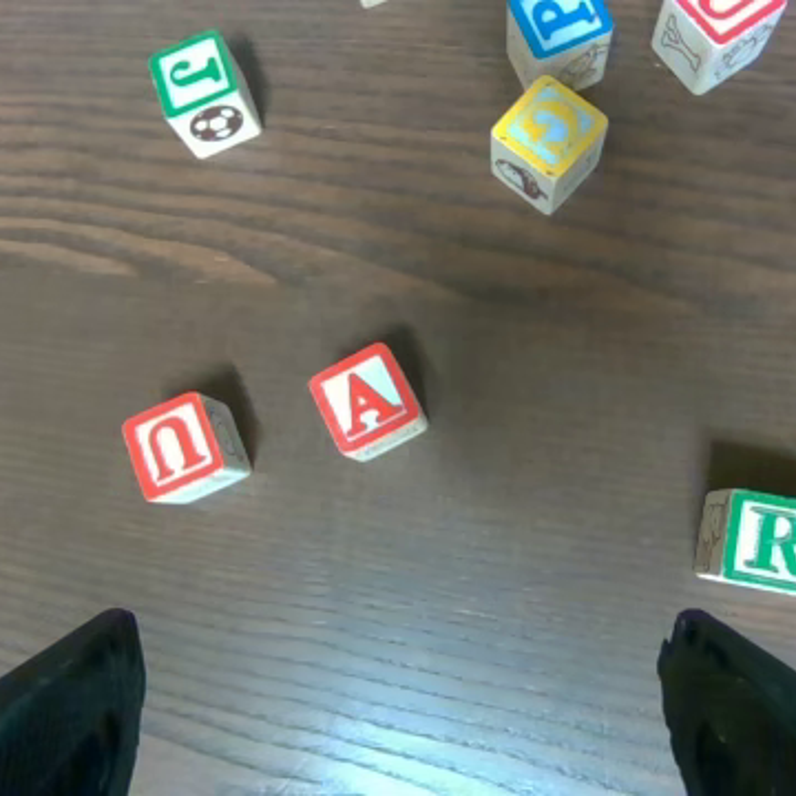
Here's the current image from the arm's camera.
<question>To crop this photo so the cube at (x=202, y=87) is cut out but the yellow block at (x=551, y=124) stays in, which side should be trimmed: right or left?</question>
<answer>Left.</answer>
<question>Going to the yellow block at (x=551, y=124) after the cube at (x=202, y=87), would the gripper head left or right?</question>
<answer>Right.</answer>
